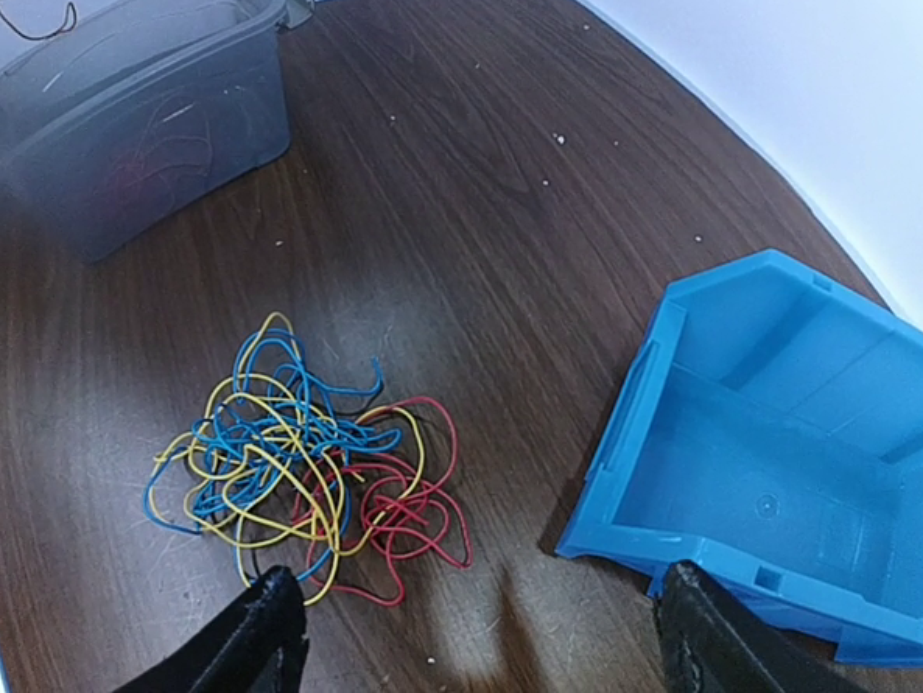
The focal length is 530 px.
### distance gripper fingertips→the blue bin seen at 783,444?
27.3 cm

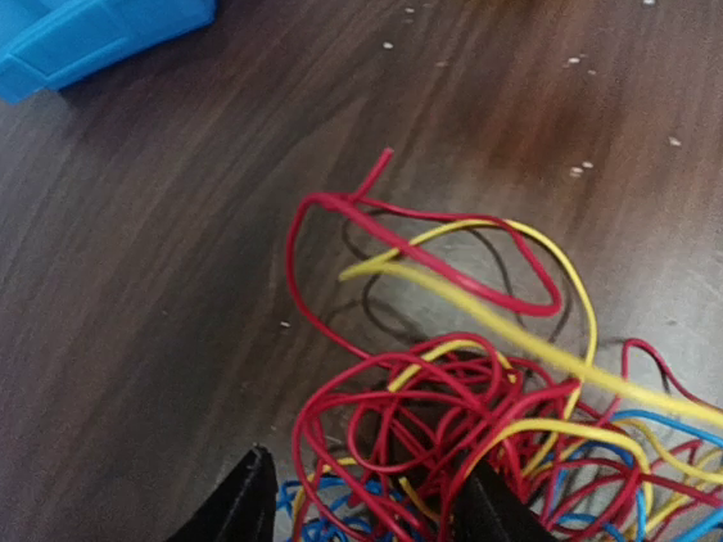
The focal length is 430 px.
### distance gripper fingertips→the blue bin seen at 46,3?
32.2 cm

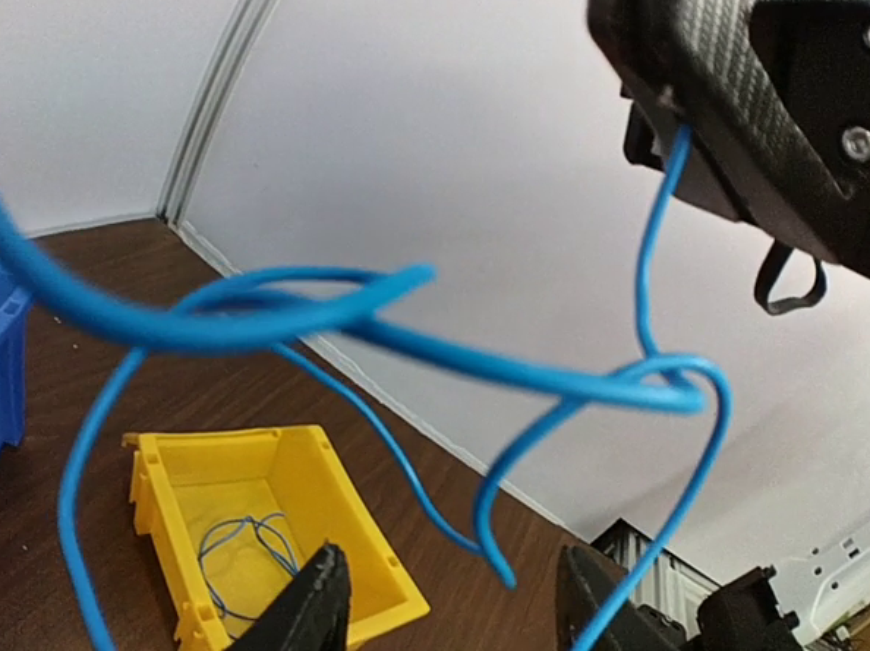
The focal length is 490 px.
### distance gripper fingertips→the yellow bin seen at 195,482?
27.5 cm

